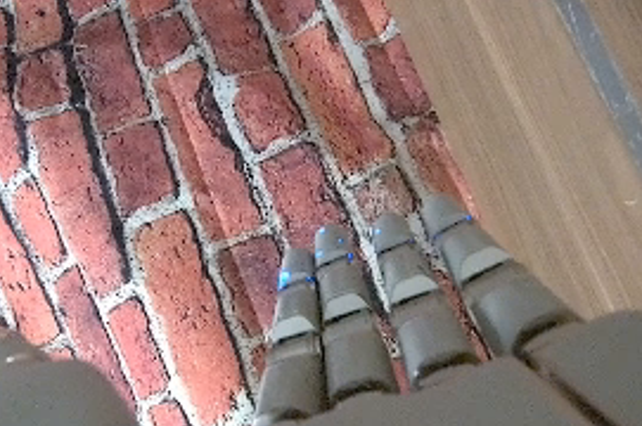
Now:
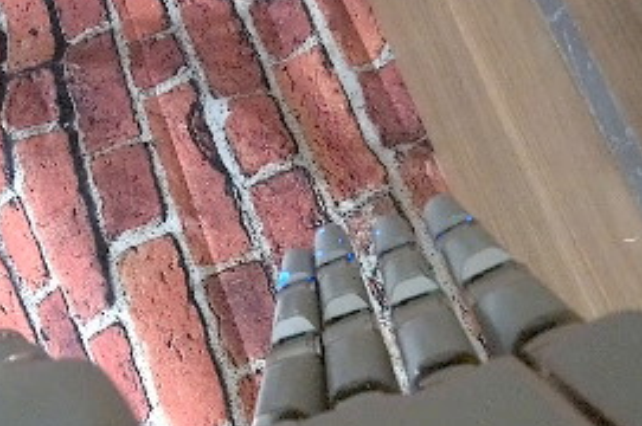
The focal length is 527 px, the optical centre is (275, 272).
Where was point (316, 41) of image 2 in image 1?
[321, 16]
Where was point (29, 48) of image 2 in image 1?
[37, 29]
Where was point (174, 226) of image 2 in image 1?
[186, 202]
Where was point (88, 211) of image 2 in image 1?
[103, 190]
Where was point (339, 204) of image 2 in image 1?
[348, 178]
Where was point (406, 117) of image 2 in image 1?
[412, 90]
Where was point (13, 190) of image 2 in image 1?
[27, 171]
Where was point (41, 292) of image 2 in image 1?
[58, 269]
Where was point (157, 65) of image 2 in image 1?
[165, 43]
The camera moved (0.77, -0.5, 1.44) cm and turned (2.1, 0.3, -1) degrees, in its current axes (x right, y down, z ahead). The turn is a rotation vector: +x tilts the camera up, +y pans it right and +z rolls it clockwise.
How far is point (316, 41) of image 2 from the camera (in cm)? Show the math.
Match in image 1: (321, 16)
Lens distortion: small, but non-square pixels can throw off triangulation
Estimated depth ~ 55.9 cm
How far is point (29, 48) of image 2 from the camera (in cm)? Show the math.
Match in image 1: (37, 29)
Lens distortion: small, but non-square pixels can throw off triangulation
Estimated depth ~ 63.0 cm
